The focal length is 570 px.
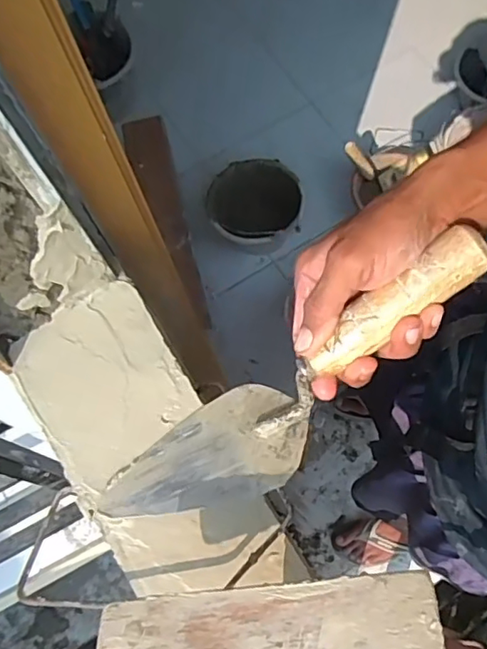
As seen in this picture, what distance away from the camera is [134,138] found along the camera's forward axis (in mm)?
1841

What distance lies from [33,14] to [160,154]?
4.989ft

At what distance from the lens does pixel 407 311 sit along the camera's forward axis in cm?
34.5

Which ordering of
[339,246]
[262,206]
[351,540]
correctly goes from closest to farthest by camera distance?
1. [339,246]
2. [351,540]
3. [262,206]

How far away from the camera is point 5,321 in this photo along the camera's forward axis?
0.455 metres

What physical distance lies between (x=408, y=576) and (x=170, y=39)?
85.68 inches

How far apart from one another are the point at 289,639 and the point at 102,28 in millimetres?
1853

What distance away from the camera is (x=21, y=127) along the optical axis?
15.79 inches

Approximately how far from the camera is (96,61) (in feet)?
5.865

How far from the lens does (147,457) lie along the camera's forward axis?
1.405ft

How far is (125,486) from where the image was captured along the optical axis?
41.8cm

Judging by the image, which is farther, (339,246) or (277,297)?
(277,297)

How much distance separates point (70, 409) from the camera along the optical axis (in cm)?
45.3

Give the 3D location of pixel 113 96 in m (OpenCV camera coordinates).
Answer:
(-0.369, -0.655, 1.801)

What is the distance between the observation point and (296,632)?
0.268 meters

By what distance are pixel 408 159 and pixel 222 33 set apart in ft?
3.198

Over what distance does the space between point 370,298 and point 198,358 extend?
0.628m

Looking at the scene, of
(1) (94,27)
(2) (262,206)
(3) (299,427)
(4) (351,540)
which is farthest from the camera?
(1) (94,27)

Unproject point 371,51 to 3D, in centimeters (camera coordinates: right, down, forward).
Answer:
(47.0, -97.6, 214.7)

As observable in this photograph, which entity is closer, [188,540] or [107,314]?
[188,540]

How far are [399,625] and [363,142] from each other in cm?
173.5

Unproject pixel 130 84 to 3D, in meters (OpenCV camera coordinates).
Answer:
(-0.327, -0.708, 1.845)

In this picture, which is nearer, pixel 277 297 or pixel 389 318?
pixel 389 318
